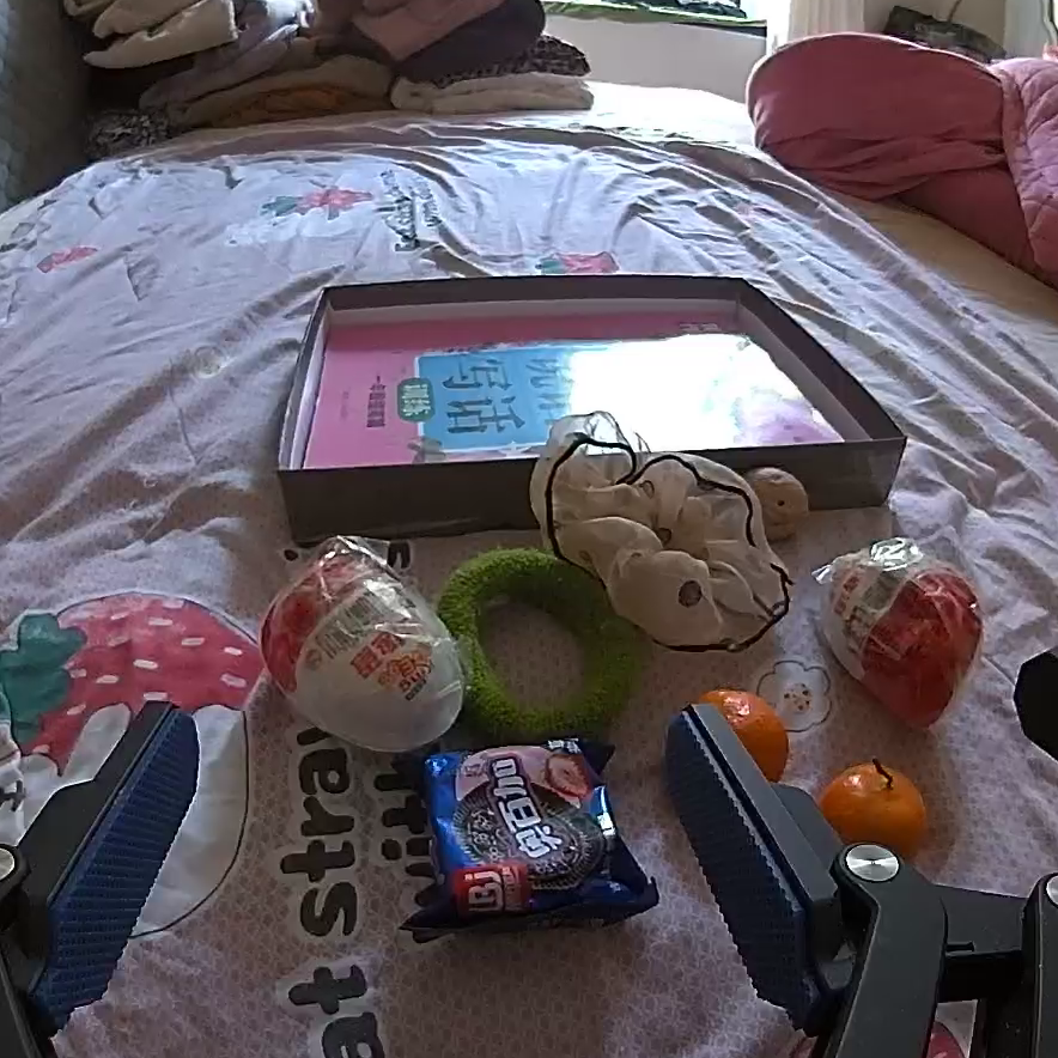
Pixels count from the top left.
<question>Suppose the picture is mirrored left-to-right. Is the blue biscuit packet at pixel (526, 834) then to the right or left of the white wrapped egg at pixel (362, 649)?</question>
<answer>left</answer>
<question>Making a two-panel strip of the white wrapped egg at pixel (362, 649) and the red wrapped egg at pixel (912, 625) arranged as they are in the photo, which panel goes on the left, the white wrapped egg at pixel (362, 649) or the red wrapped egg at pixel (912, 625)?</question>
<answer>the white wrapped egg</answer>
<question>The arm nudges the blue biscuit packet at pixel (526, 834) directly toward the red wrapped egg at pixel (912, 625). In which image direction does the blue biscuit packet at pixel (526, 834) move, left or right?</question>
<answer>right</answer>
